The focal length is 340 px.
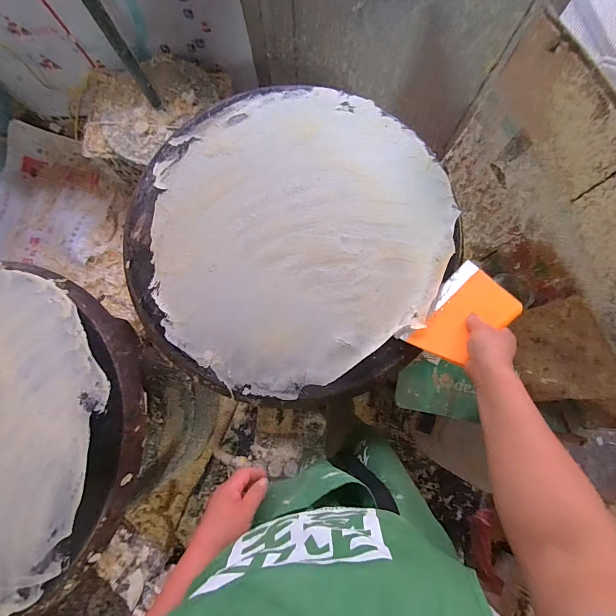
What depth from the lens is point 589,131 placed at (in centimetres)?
53.8

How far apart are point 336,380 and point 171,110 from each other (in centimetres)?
110.9

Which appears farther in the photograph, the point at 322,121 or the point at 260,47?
the point at 260,47

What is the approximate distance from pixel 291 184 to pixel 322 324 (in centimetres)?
28.5

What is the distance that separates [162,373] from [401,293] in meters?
0.619

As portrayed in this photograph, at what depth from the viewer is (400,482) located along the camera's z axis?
22.23 inches

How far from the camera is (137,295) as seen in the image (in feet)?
2.091

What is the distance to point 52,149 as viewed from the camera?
156.1 centimetres

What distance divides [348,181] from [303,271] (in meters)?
0.205

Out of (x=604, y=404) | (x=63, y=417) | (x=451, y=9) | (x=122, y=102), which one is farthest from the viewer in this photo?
(x=122, y=102)

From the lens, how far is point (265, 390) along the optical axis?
597 mm

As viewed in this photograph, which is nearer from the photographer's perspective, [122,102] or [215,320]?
[215,320]

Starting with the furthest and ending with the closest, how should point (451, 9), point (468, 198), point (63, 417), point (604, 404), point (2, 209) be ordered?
1. point (2, 209)
2. point (451, 9)
3. point (468, 198)
4. point (604, 404)
5. point (63, 417)

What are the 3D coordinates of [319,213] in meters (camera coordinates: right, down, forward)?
(0.022, -0.180, 0.652)

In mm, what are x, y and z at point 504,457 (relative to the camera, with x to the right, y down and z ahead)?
(223, 169, 387)

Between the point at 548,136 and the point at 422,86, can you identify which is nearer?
the point at 548,136

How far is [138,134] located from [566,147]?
122.8 cm

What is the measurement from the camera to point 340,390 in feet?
1.960

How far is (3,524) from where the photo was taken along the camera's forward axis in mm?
560

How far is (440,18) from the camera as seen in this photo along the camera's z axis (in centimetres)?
95.9

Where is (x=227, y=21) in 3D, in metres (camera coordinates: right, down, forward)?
(-0.266, -0.942, 1.125)

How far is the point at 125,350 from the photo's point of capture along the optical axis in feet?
2.064

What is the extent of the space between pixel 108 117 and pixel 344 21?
33.50 inches
